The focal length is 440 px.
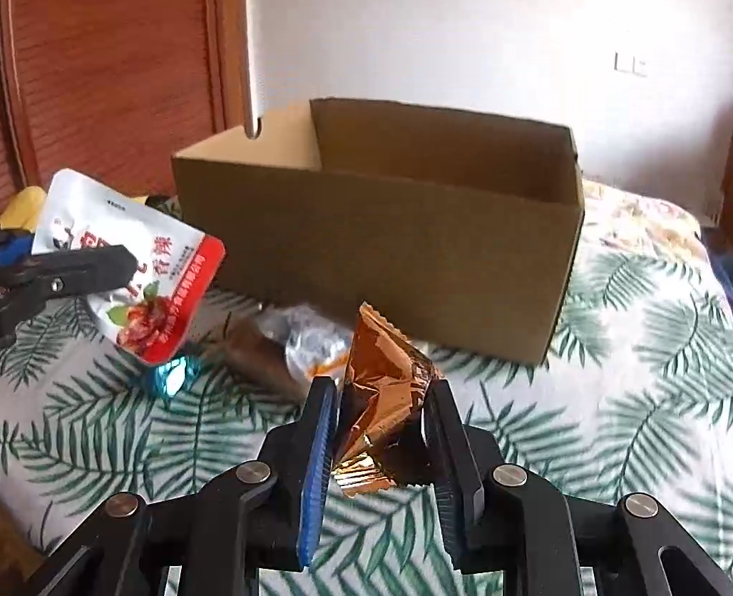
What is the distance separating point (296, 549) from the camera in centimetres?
6.5

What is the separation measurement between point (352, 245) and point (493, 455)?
218 millimetres

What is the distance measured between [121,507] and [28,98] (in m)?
0.977

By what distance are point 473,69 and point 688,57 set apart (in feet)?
3.483

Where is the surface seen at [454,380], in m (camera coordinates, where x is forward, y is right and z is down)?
(0.287, 0.059, 0.055)

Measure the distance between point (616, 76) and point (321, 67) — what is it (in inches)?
57.74

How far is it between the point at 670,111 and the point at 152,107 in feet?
6.872

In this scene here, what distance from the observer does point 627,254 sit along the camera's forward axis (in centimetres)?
42.0

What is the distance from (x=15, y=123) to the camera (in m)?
0.625

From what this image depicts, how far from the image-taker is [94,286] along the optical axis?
0.503 feet

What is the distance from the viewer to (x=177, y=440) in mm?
244

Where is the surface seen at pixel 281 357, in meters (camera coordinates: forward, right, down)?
(0.278, -0.055, 0.039)

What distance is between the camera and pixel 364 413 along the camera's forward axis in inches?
4.08

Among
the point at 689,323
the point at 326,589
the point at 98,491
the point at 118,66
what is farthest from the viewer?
the point at 118,66

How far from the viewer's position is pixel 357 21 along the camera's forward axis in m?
1.842

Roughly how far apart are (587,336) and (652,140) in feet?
6.374

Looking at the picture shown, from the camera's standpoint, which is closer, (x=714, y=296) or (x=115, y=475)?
(x=115, y=475)

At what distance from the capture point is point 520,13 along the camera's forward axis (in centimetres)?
157.3

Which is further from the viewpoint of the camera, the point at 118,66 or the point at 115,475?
the point at 118,66

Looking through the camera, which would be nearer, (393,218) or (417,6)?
(393,218)

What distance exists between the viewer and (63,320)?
1.102 feet

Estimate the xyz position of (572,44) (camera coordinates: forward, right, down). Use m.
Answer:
(1.567, 0.918, -1.124)

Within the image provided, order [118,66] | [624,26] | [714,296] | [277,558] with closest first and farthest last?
[277,558], [714,296], [118,66], [624,26]
